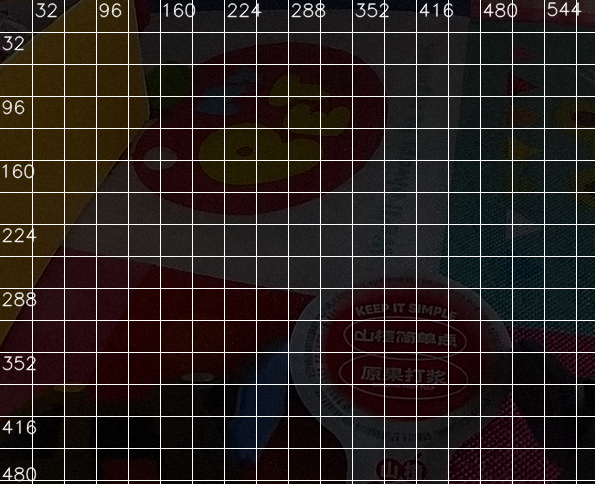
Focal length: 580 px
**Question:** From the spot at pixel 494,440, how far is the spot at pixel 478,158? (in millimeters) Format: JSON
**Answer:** {"estimate_mm": 135}

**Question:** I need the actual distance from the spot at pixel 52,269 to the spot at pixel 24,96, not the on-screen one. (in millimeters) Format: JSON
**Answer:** {"estimate_mm": 66}

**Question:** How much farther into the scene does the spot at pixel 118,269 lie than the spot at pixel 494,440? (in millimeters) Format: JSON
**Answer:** {"estimate_mm": 71}

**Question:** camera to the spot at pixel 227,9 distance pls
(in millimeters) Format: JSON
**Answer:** {"estimate_mm": 337}

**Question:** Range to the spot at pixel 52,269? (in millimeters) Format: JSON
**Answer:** {"estimate_mm": 208}

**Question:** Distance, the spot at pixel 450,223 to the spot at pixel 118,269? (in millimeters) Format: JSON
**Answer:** {"estimate_mm": 122}

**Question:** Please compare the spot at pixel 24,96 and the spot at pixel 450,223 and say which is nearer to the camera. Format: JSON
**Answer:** {"estimate": "spot at pixel 24,96"}

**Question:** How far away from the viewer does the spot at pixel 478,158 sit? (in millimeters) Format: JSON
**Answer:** {"estimate_mm": 234}

